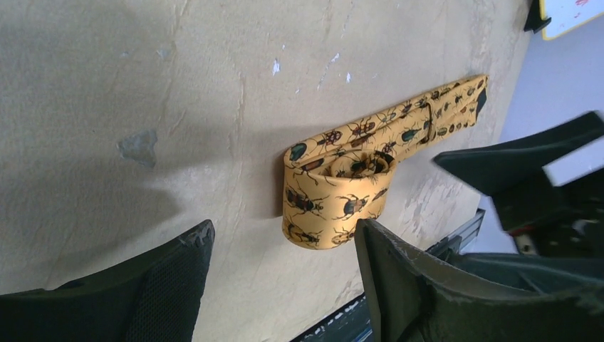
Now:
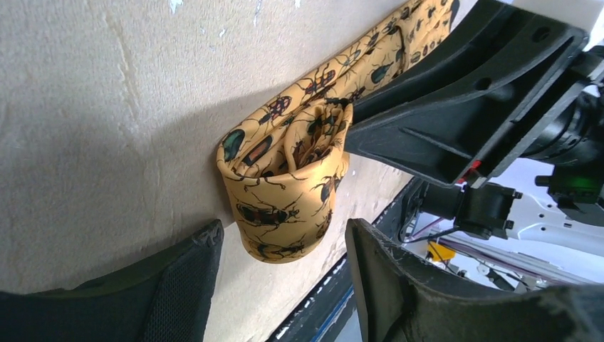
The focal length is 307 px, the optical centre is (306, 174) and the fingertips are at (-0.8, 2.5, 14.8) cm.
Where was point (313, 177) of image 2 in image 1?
[342, 188]
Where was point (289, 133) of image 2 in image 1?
[337, 161]
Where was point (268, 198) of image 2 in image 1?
[304, 187]
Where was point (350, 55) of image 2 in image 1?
[387, 115]
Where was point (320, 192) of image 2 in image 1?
[344, 204]
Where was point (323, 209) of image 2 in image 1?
[344, 220]
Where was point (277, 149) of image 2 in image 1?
[325, 167]
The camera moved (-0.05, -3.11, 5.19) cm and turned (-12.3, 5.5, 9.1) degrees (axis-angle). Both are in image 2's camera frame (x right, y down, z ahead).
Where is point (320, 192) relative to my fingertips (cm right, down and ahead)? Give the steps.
Match in image 1: (344, 204)
Lens distortion: small
Without the rotation = (344, 204) rotated by (12.3, -5.5, -9.1) degrees = (313, 134)
Shift in y = 134 - 192 = -58 px
Pixels from centre = 134 - 174 = -40 px
Depth = (focal length × move down - pixels from centre × move ahead) / shift = (307 × (-3.11) - (-40) × 5.19) / (-58) = (-954.77 - (-207.6)) / (-58) = -747.17 / (-58) = 12.9 cm
Right of the camera = (x - centre x) × depth / focal length = (320 - 306) × 12.9 / 307 = 0.6 cm
Down from the camera = (y - centre y) × depth / focal length = (192 - 174) × 12.9 / 307 = 0.8 cm
From the fingertips = (right, down, depth) - fingertips = (0.6, 0.8, 12.9) - (-0.8, 2.5, 14.8) = (1.4, -1.7, -1.9) cm
Is that point where the fingertips would close? no
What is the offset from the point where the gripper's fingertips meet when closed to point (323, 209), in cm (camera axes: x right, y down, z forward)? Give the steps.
Match in image 1: (344, 220)
Lens distortion: small
Without the rotation = (344, 220) rotated by (12.3, -5.5, -9.1) degrees = (316, 150)
Shift in y = 150 - 209 = -59 px
Pixels from centre = 150 - 174 = -24 px
Depth = (focal length × move down - pixels from centre × move ahead) / shift = (307 × (-3.11) - (-24) × 5.19) / (-59) = (-954.77 - (-124.56)) / (-59) = -830.21 / (-59) = 14.1 cm
Right of the camera = (x - centre x) × depth / focal length = (323 - 306) × 14.1 / 307 = 0.8 cm
Down from the camera = (y - centre y) × depth / focal length = (209 - 174) × 14.1 / 307 = 1.6 cm
From the fingertips = (right, down, depth) - fingertips = (0.8, 1.6, 14.1) - (-0.8, 2.5, 14.8) = (1.6, -0.9, -0.7) cm
Is that point where the fingertips would close? maybe
